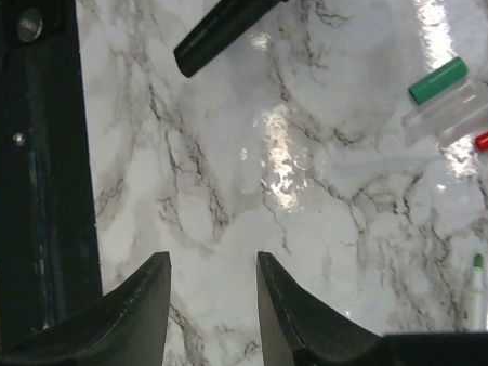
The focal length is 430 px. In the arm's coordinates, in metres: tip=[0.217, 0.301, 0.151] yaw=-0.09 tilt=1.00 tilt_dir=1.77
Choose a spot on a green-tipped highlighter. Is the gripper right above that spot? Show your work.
Green-tipped highlighter: at (238, 12)
Where the gripper would land: (307, 249)
Offset right in the image ~ -0.017 m
Offset up in the image ~ 0.128 m
Image right, in the arm's axes = (cos(yaw), sin(yaw)) = (cos(-0.09), sin(-0.09)) = (0.996, -0.090)
Image up, in the arm's axes = (-sin(yaw), cos(yaw)) = (0.090, 0.996)
Move = offset right * image right + offset up * image up = -0.017 * (0.996, -0.090) + 0.128 * (0.090, 0.996) = (-0.005, 0.129) m
Goal = tip + move = (0.217, 0.301) + (-0.005, 0.129) = (0.212, 0.430) m
Distance to move = sqrt((-0.005)**2 + 0.129**2) = 0.129 m
Lined up (within 0.02 m)? 0.129 >= 0.02, so no
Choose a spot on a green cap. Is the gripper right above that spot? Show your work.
Green cap: at (454, 69)
Where the gripper would land: (307, 249)
Offset right in the image ~ 0.089 m
Offset up in the image ~ 0.098 m
Image right, in the arm's axes = (cos(yaw), sin(yaw)) = (cos(-0.09), sin(-0.09)) = (0.996, -0.090)
Image up, in the arm's axes = (-sin(yaw), cos(yaw)) = (0.090, 0.996)
Move = offset right * image right + offset up * image up = 0.089 * (0.996, -0.090) + 0.098 * (0.090, 0.996) = (0.097, 0.090) m
Goal = tip + move = (0.217, 0.301) + (0.097, 0.090) = (0.314, 0.391) m
Distance to move = sqrt(0.097**2 + 0.090**2) = 0.132 m
Lined up (within 0.02 m)? 0.132 >= 0.02, so no
